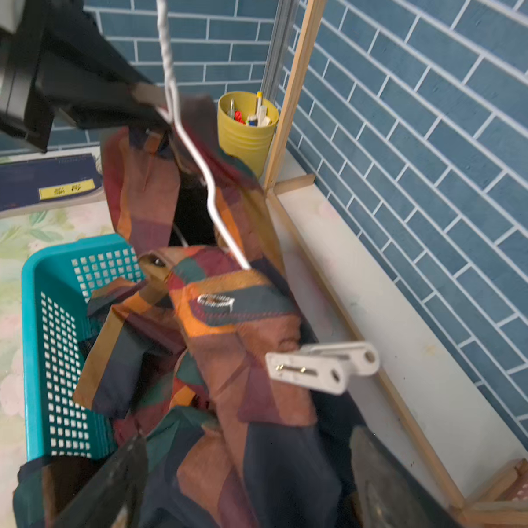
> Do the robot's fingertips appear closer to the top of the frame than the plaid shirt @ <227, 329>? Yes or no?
No.
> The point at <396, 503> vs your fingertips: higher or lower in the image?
Lower.
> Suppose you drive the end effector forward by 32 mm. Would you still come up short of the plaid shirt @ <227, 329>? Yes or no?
Yes.
